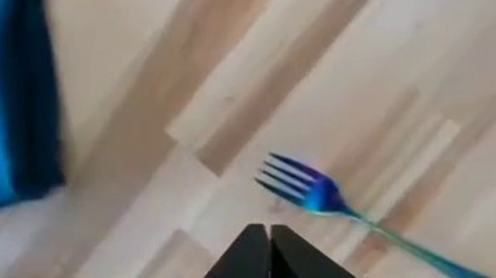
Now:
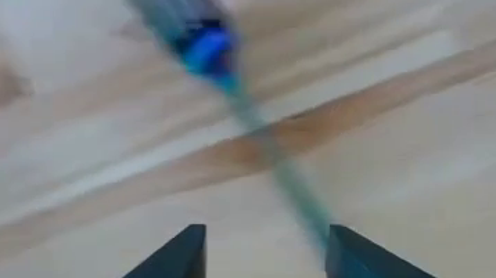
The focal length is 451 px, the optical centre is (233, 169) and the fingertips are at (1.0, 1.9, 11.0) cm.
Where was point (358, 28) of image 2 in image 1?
[394, 151]
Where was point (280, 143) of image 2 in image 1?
[390, 229]
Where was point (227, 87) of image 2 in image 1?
[345, 211]
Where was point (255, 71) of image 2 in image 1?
[355, 197]
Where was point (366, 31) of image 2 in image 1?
[399, 150]
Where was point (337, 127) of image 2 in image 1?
[415, 210]
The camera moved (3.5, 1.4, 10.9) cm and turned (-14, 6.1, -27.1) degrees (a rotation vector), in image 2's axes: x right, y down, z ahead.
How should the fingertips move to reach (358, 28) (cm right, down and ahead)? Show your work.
Match in image 1: (394, 151)
Lens distortion: small
Without the rotation = (394, 151) rotated by (14, -6.1, 27.1) degrees = (362, 109)
Disparity in y = 109 - 28 = 81 px
Pixels from centre = 109 - 169 = -60 px
Depth = (focal length * move down - pixels from centre * move ahead) / disparity = (451 * 1.4 - (-60) * 10.9) / 81 = (631.4 - (-654)) / 81 = 1285.4 / 81 = 15.9 cm
Right of the camera = (x - centre x) * depth / focal length = (358 - 233) * 15.9 / 451 = 4.4 cm
Down from the camera = (y - centre y) * depth / focal length = (28 - 169) * 15.9 / 451 = -5.0 cm
From the fingertips = (right, down, depth) - fingertips = (4.4, -5.0, 15.9) - (1.0, 1.9, 11.0) = (3.4, -6.9, 4.9) cm
Between the fingers? no
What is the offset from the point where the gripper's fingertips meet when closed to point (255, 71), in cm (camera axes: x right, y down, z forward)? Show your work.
Match in image 1: (355, 197)
Lens distortion: small
Without the rotation = (355, 197) rotated by (14, -6.1, 27.1) degrees = (306, 131)
Disparity in y = 131 - 71 = 60 px
Pixels from centre = 131 - 169 = -38 px
Depth = (focal length * move down - pixels from centre * move ahead) / disparity = (451 * 1.4 - (-38) * 10.9) / 60 = (631.4 - (-414.2)) / 60 = 1045.6 / 60 = 17.4 cm
Right of the camera = (x - centre x) * depth / focal length = (255 - 233) * 17.4 / 451 = 0.8 cm
Down from the camera = (y - centre y) * depth / focal length = (71 - 169) * 17.4 / 451 = -3.8 cm
From the fingertips = (right, down, depth) - fingertips = (0.8, -3.8, 17.4) - (1.0, 1.9, 11.0) = (-0.2, -5.7, 6.4) cm
Between the fingers? no
